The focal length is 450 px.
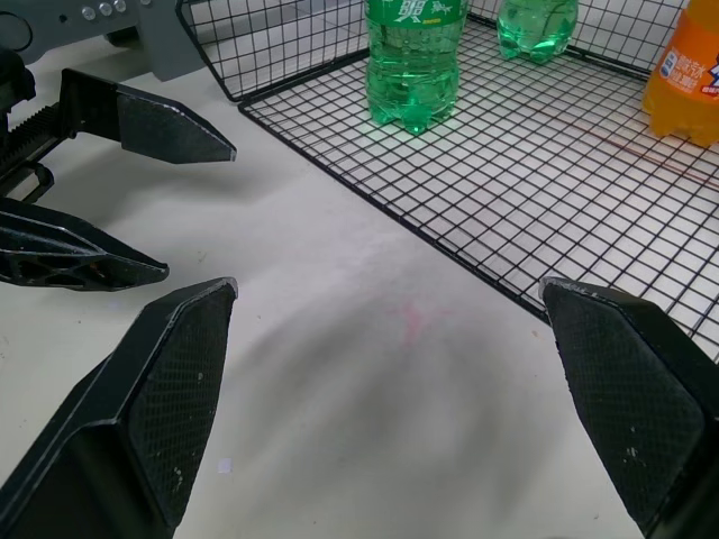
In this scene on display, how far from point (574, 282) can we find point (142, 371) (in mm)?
85

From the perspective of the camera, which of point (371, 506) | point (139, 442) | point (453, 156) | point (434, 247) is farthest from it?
point (453, 156)

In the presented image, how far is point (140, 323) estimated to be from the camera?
73 millimetres

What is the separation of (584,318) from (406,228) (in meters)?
0.159

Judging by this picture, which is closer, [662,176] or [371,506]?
[371,506]

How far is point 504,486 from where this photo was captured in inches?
5.87

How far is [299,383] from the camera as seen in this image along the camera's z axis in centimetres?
17.8

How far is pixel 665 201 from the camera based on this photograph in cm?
24.8

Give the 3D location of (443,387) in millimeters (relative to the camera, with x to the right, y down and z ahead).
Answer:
(35, 47, 175)

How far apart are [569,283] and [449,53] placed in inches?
8.89

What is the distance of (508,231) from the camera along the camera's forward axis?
0.775ft

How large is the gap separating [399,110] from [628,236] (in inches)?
6.10

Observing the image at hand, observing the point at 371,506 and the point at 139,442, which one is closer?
the point at 139,442

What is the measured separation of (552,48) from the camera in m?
0.357

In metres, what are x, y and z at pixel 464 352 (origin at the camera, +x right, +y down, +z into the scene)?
(0.047, 0.035, 0.186)

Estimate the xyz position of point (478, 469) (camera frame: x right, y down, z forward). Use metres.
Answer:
(0.043, 0.070, 0.154)

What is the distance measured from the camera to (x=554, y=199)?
0.253 meters

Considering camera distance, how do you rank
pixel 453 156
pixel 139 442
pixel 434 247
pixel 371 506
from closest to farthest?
1. pixel 139 442
2. pixel 371 506
3. pixel 434 247
4. pixel 453 156

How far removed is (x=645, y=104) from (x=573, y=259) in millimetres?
158

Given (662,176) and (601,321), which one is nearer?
(601,321)

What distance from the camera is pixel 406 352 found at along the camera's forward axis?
0.187 m

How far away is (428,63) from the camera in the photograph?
26.6cm

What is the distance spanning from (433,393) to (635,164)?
20.9cm
